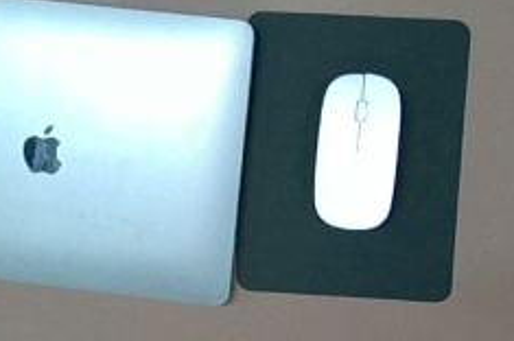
A grasp on the white mouse requires a jaw opening of about 0.058 m.
The white mouse appears at a camera distance of 0.624 m.
Measured along its longest side, the white mouse is about 0.112 m.
